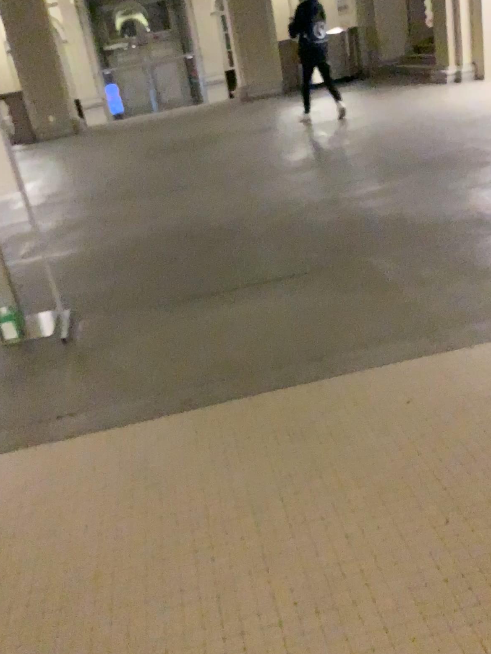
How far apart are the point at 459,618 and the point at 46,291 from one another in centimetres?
337

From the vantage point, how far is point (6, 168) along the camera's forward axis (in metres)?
3.32

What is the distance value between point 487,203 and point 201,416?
275 centimetres

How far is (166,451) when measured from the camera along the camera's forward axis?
228cm

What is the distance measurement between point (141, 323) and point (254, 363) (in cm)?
90

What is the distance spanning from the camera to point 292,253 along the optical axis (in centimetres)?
402

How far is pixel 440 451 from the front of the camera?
199 centimetres

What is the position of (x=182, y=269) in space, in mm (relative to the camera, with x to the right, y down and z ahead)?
(-384, -351, 4129)

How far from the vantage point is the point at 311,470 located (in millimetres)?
2031

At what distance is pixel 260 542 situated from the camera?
5.82 ft

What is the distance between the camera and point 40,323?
11.8 feet

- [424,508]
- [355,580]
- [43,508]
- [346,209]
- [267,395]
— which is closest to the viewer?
[355,580]

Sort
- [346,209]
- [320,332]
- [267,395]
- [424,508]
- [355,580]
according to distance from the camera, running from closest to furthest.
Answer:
[355,580]
[424,508]
[267,395]
[320,332]
[346,209]

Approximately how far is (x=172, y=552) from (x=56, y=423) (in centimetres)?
100

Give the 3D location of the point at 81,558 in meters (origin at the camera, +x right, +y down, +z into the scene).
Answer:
(-0.45, 0.63, 1.85)

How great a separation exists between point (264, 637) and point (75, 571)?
59cm

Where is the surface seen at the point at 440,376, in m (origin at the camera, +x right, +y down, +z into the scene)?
(0.70, 0.18, 2.40)

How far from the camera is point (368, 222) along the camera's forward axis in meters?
4.35

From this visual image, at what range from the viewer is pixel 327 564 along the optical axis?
1.66 m

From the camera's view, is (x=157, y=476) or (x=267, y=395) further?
(x=267, y=395)

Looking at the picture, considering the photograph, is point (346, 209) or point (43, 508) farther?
point (346, 209)

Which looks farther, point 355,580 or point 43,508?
point 43,508

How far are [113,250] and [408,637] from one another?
3777mm
